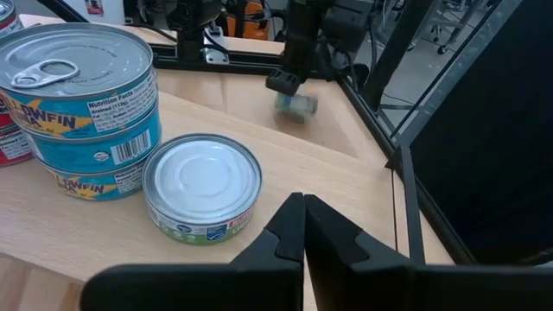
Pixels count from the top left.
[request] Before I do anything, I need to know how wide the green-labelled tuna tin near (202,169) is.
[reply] About 3 inches
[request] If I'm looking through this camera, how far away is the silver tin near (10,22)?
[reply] About 7 inches
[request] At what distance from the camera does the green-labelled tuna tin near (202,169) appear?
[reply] About 8 inches
